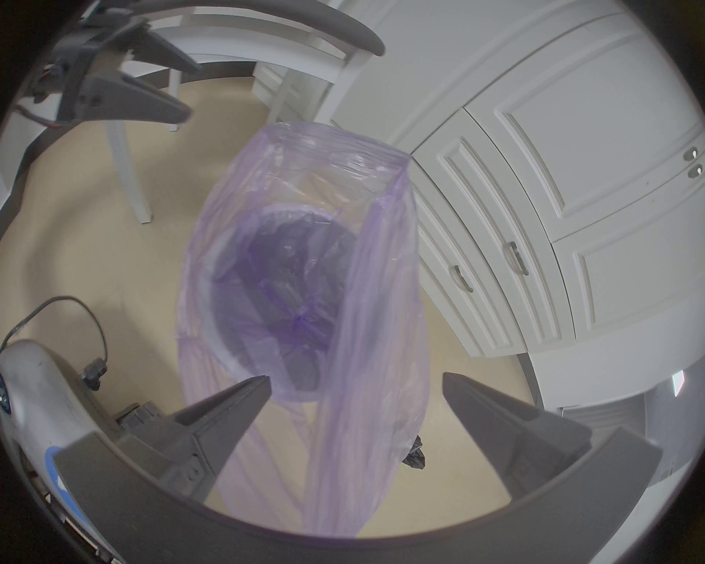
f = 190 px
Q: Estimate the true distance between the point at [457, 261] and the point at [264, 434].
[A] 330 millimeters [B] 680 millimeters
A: [B] 680 millimeters
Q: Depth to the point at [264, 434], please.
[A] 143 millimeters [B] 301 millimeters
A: [B] 301 millimeters
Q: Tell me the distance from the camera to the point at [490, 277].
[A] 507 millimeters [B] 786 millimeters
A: [A] 507 millimeters
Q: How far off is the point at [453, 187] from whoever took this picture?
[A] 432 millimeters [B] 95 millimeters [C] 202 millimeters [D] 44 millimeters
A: [A] 432 millimeters
